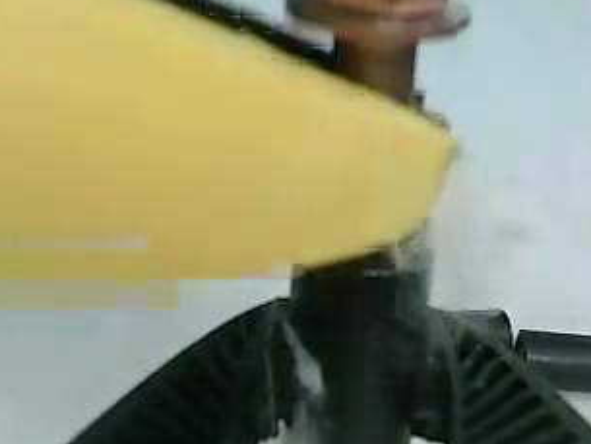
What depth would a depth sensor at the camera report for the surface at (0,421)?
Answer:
Roughly 26.0 centimeters.
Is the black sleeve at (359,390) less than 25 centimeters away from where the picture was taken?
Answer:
Yes.
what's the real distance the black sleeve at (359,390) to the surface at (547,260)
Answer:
About 23.2 centimeters.
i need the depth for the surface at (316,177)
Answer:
Close to 8.8 centimeters.
